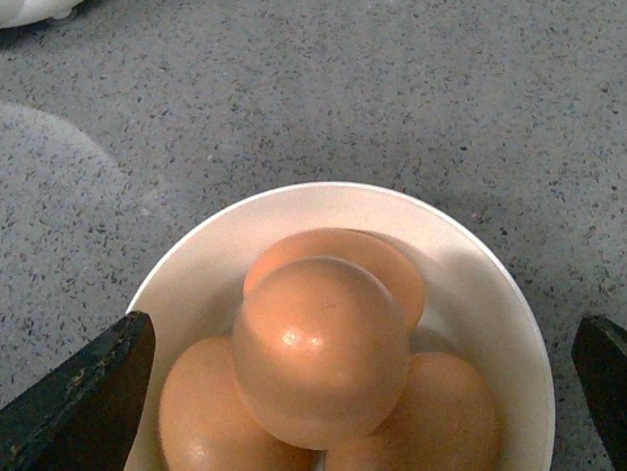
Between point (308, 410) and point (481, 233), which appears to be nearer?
point (308, 410)

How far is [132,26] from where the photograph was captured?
11.17 inches

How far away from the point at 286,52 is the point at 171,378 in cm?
17.6

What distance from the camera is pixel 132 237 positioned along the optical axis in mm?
218

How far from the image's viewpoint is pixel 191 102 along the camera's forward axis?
25.1 cm

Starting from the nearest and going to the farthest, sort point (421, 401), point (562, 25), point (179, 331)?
point (421, 401), point (179, 331), point (562, 25)

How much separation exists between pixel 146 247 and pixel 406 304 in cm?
11.5

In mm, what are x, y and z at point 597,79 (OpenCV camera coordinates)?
(129, -71, 232)

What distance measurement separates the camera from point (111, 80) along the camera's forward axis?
10.44 inches

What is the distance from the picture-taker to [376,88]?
24.3 cm

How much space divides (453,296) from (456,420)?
40mm

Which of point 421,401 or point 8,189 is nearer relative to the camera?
point 421,401

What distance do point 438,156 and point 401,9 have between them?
97mm

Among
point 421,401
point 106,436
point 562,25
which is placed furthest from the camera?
point 562,25

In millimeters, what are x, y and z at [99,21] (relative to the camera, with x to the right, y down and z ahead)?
(-122, -122, 289)

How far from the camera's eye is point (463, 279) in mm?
156

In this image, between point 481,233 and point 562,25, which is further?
point 562,25

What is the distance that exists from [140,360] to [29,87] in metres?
0.233

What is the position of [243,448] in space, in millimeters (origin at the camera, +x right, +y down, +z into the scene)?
(-18, 54, 134)

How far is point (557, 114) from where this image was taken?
225 millimetres

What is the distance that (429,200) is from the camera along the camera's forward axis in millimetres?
211

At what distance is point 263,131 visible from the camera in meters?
0.238
